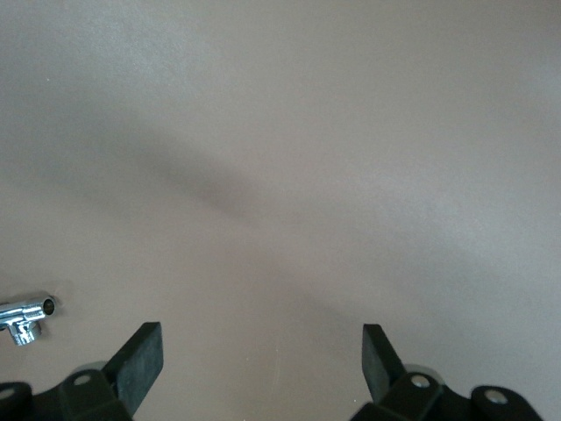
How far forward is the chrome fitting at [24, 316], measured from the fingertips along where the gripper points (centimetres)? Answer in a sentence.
In the pointing direction, the distance still to close between the jaws and the chrome fitting at [24, 316] is 12.5 cm.
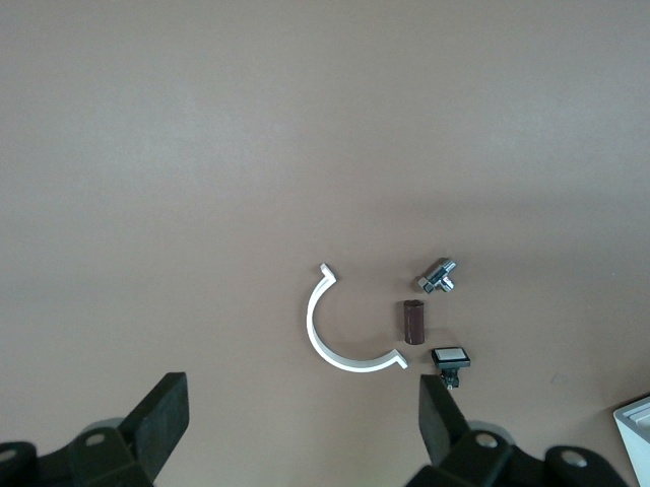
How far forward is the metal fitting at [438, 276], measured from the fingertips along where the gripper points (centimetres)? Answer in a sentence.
In the pointing direction, the distance still to close between the jaws and the metal fitting at [438, 276] is 40.3 cm.
